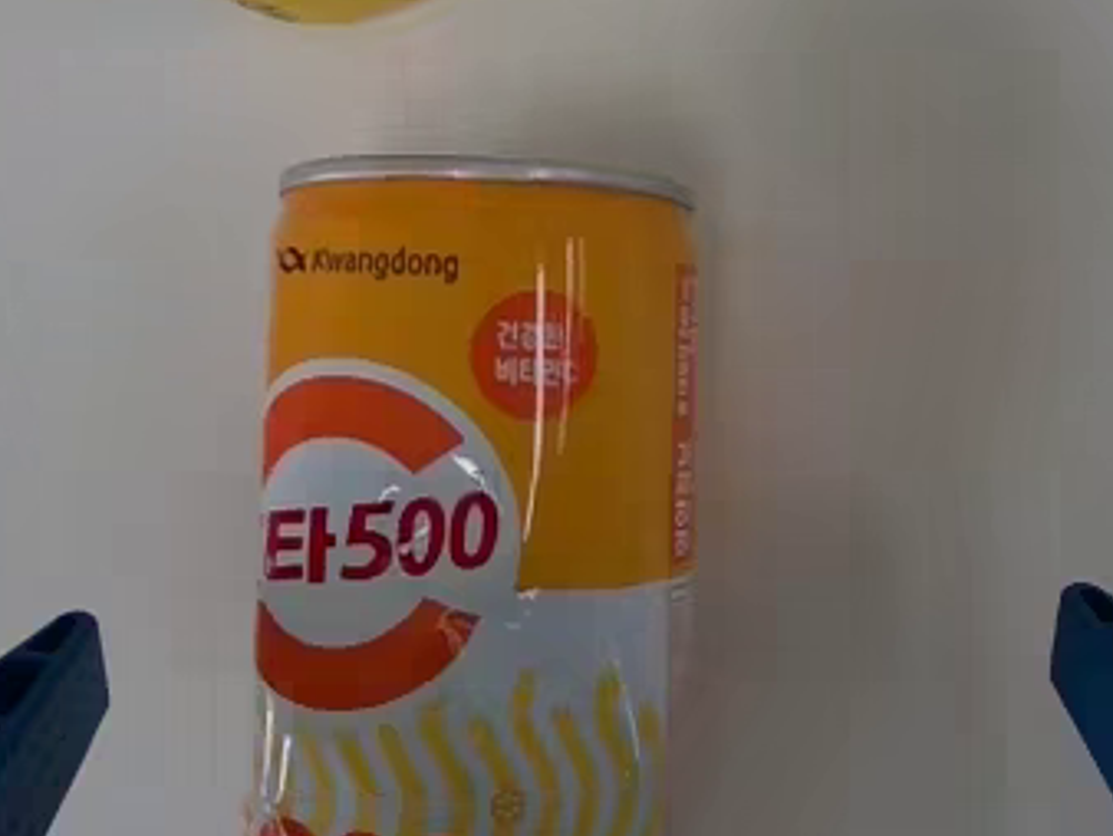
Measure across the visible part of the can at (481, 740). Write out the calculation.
Real size ≈ 4.5 cm
Opposite edges: (257, 731), (665, 749)
Size in pixels = √((665 - 257)² + (749 - 731)²) = 408 px
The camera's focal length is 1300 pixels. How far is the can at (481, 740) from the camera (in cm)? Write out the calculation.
Distance from the camera = focal length × real size / size in pixels = 1300 × 4.5 / 408 = 14.3 cm
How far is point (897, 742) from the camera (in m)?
0.166
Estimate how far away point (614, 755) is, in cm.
14.0
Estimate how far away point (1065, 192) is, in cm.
16.4
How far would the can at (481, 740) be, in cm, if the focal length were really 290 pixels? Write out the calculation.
Distance from the camera = focal length × real size / size in pixels = 290 × 4.5 / 408 = 3.2 cm
